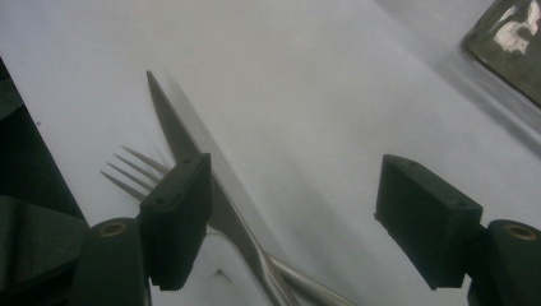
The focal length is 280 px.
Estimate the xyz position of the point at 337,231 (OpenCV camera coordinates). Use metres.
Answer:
(0.036, 0.042, 0.147)

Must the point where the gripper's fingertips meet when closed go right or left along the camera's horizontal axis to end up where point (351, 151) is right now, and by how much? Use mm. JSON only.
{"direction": "right", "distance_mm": 38}

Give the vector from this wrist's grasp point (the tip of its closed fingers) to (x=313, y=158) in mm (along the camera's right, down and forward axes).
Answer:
(16, -3, 47)

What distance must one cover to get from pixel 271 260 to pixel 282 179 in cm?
4.4

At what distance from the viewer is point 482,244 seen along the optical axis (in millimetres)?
59

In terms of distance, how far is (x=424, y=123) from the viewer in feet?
0.528

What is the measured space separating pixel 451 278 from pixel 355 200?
86 mm

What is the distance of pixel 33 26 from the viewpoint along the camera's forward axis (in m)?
0.200

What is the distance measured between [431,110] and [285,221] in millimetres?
108

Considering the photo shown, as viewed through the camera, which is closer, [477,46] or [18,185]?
[477,46]

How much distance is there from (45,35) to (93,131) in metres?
0.091

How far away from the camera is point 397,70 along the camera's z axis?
17.2cm

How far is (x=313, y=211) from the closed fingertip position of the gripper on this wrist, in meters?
0.048

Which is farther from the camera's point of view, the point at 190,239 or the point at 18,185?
the point at 18,185

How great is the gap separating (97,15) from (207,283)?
7.85 inches

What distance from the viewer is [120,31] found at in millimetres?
194

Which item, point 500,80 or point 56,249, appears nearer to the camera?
point 500,80

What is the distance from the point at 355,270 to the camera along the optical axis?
5.54 inches

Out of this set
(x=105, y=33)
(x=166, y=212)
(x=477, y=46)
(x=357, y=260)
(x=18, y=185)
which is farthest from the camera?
(x=18, y=185)

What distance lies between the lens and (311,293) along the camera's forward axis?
13.8 cm

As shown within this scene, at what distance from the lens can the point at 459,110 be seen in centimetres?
16.2

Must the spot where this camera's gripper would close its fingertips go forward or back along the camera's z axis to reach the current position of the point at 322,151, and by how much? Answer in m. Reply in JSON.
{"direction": "forward", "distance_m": 0.048}

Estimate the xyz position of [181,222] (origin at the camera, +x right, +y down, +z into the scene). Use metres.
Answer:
(-0.023, 0.018, 0.073)

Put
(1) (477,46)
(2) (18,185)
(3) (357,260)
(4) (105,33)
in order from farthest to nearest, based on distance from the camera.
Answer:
(2) (18,185) → (4) (105,33) → (1) (477,46) → (3) (357,260)

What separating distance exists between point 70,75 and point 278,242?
17.5cm

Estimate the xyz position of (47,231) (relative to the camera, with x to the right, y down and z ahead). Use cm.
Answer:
(-17.3, 6.1, 21.5)

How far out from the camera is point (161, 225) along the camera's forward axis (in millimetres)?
67
